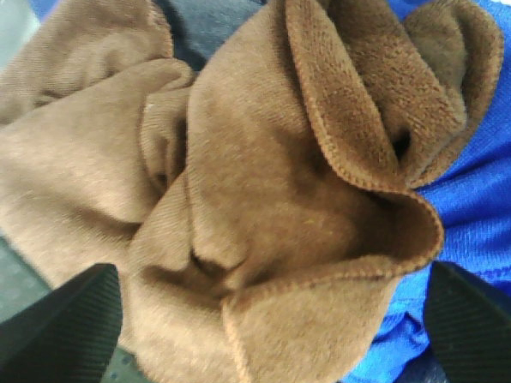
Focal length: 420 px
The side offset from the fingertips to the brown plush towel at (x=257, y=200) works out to 5 millimetres left.
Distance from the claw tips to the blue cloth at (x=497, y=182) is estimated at 97 millimetres.
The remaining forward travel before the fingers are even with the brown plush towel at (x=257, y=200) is 51 millimetres.
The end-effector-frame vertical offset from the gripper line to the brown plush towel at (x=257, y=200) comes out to 7 millimetres up.
